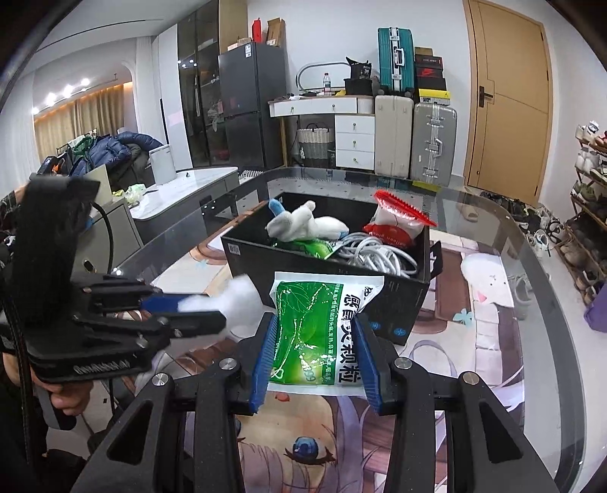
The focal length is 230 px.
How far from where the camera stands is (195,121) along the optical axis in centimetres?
223.9

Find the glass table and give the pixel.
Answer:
(493, 226)

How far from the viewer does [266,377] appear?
0.084 metres

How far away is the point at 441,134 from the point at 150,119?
362.2 centimetres

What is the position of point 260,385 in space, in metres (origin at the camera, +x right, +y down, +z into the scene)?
(-0.020, 0.044, 0.074)

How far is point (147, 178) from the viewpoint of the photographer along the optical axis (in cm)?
134.4

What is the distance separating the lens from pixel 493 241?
1.078ft

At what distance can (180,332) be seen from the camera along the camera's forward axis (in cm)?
12.7

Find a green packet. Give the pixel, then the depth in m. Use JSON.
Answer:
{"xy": [315, 321], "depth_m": 0.118}

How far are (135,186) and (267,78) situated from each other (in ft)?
5.484

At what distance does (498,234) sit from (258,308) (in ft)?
1.457

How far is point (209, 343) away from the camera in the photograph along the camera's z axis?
0.157 metres

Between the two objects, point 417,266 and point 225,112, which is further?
point 225,112

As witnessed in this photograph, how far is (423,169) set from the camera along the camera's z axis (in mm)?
1604

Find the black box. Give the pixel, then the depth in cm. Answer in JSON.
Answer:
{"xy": [303, 261], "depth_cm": 17.1}

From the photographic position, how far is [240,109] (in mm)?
1886

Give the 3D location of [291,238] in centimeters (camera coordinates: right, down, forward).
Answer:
(-2.1, -2.2, 21.6)

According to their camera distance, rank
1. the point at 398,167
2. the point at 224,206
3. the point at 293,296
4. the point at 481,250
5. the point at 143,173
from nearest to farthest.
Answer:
the point at 293,296, the point at 481,250, the point at 224,206, the point at 143,173, the point at 398,167

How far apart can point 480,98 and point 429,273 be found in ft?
7.843

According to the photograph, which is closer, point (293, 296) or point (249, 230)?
point (293, 296)
